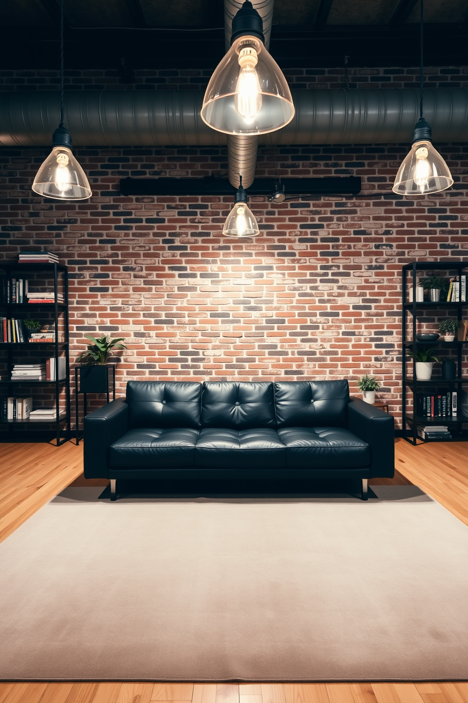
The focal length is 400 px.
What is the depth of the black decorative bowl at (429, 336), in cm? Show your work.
Opposite edges: (415, 337), (439, 337)
True size ≈ 25.5 cm
Size in pixels = 439 − 415 = 24 px
Distance from the camera = focal length × true size ÷ size in pixels = 400 × 25.5 ÷ 24 = 425.0 cm
